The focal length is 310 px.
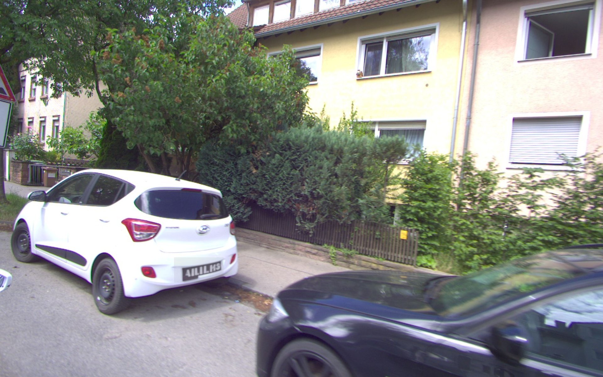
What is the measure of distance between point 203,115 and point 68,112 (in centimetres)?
1741

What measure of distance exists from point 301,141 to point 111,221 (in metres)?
3.68

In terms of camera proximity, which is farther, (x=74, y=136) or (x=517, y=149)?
(x=74, y=136)

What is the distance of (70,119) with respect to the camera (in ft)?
62.4

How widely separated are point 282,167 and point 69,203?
3573 mm

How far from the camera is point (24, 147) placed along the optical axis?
1724 cm

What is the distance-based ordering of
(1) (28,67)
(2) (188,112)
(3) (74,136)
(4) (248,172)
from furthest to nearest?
(3) (74,136) > (1) (28,67) > (4) (248,172) > (2) (188,112)

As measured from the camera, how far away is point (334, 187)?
571 cm

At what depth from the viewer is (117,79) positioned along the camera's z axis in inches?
204

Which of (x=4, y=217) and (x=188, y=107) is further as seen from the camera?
(x=4, y=217)

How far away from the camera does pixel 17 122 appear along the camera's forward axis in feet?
73.0

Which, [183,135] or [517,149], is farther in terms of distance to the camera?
[517,149]

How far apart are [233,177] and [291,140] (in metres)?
1.59

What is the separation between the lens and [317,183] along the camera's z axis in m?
6.01

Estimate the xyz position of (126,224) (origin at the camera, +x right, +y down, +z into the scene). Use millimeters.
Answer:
(-1868, 281, 3287)

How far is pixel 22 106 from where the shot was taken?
74.2 feet

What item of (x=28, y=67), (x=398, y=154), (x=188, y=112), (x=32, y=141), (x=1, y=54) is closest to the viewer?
(x=398, y=154)

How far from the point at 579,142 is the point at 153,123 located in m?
9.78

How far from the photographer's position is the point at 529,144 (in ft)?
27.1

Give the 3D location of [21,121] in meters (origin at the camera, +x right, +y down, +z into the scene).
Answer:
(-20.60, -5.32, 22.66)

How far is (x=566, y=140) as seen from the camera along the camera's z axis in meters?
7.90

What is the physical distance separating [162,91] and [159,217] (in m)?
2.85

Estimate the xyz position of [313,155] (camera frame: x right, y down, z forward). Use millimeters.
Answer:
(201, -789, 6094)
